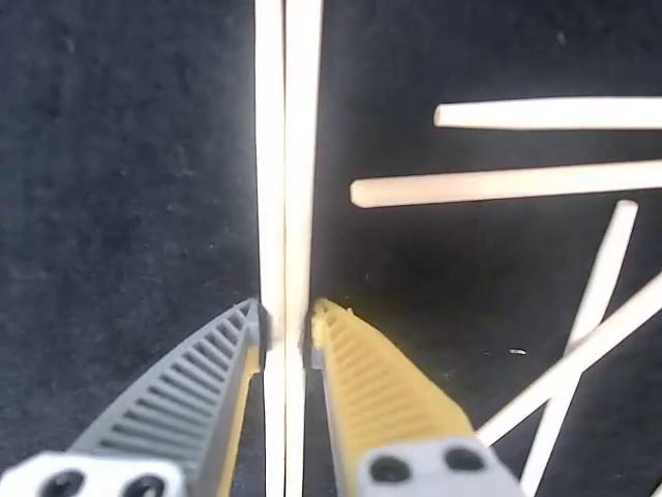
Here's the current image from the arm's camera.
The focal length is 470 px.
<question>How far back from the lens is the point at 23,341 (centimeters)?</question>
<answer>13.6 centimeters</answer>
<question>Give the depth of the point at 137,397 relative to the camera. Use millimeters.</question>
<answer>90 millimeters</answer>
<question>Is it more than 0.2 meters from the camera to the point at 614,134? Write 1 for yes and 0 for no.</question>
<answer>0</answer>
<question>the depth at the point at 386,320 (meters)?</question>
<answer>0.135 meters</answer>
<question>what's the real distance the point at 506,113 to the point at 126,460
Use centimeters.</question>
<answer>9.9 centimeters</answer>
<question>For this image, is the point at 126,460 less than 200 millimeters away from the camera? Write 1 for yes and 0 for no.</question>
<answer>1</answer>
